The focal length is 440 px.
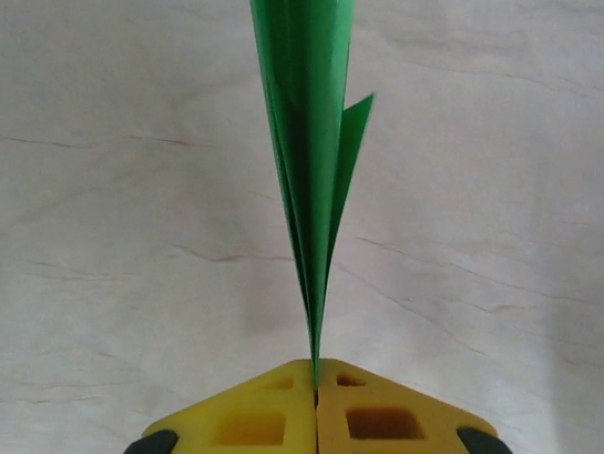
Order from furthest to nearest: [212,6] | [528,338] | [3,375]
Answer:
[528,338] → [212,6] → [3,375]

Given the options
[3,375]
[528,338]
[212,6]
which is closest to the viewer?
[3,375]

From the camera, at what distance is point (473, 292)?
8.56 inches

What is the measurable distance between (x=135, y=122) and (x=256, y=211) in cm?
6.4

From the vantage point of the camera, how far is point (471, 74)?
232 millimetres

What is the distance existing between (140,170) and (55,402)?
9.6cm

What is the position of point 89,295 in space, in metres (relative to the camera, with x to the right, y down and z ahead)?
(-0.084, 0.027, 0.173)

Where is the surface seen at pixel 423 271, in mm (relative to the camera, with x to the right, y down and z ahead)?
(60, 22, 212)

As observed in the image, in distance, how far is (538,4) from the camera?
24.9cm

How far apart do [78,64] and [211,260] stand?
0.099 m

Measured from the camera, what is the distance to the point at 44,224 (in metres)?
0.172

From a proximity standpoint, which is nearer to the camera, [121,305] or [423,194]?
[121,305]

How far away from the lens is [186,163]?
188 mm

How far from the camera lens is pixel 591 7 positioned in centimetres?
26.0

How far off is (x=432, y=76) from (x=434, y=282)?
0.351 feet

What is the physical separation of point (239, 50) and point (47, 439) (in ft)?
0.584

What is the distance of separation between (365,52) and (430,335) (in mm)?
143

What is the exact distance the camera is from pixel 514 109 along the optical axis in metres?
0.237

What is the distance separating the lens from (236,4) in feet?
0.662

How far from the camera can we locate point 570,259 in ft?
0.772

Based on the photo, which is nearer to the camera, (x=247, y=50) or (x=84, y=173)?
(x=84, y=173)

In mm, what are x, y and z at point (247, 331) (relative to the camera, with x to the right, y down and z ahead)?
(-23, 45, 188)
